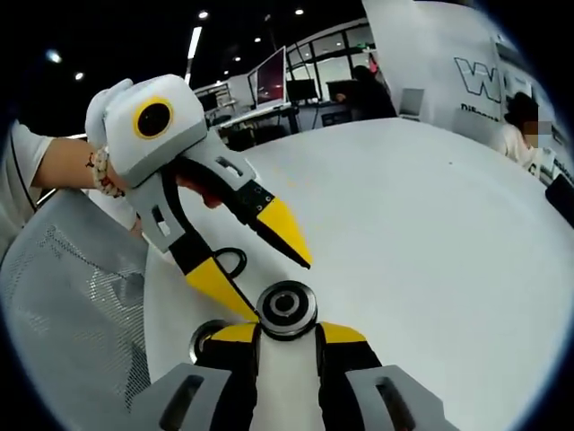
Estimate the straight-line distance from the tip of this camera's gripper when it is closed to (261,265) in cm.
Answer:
6.1

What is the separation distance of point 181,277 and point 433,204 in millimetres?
308

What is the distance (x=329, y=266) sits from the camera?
15.6 cm

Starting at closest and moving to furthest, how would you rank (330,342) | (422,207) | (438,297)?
(330,342)
(438,297)
(422,207)

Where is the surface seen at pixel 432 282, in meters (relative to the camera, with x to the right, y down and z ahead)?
(0.116, 0.043, 0.117)

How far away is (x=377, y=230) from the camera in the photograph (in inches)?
6.89

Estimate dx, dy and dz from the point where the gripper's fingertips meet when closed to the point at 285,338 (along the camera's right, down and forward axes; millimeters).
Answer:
(-6, 10, -16)

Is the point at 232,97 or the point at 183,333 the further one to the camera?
the point at 232,97

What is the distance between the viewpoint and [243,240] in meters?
0.203

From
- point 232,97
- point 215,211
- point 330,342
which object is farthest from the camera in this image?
point 232,97

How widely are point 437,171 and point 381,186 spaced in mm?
138

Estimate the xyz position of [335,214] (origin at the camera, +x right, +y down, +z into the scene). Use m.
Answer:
(0.052, -0.016, 0.208)

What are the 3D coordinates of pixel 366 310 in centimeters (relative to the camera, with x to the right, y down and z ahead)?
(5.5, 5.8, 11.8)

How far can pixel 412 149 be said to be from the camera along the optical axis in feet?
1.097

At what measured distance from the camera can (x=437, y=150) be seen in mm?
323

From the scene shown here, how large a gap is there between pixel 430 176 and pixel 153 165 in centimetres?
34.8

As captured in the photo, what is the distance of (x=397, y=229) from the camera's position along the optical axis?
170mm

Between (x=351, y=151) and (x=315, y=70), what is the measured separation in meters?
3.575

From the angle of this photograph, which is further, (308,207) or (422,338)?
(308,207)

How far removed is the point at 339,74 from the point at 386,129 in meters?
3.068

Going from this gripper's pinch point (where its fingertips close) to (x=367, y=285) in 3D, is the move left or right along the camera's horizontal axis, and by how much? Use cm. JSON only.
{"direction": "right", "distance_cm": 5.6}

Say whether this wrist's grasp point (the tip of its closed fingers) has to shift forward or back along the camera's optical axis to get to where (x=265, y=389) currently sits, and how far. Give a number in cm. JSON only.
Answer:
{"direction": "back", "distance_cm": 3.8}

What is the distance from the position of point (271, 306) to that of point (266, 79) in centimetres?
82.0

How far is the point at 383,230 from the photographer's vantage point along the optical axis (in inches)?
6.82

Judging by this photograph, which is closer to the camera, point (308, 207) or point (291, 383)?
point (291, 383)

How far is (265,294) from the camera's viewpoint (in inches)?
4.89

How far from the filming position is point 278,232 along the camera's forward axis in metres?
0.118
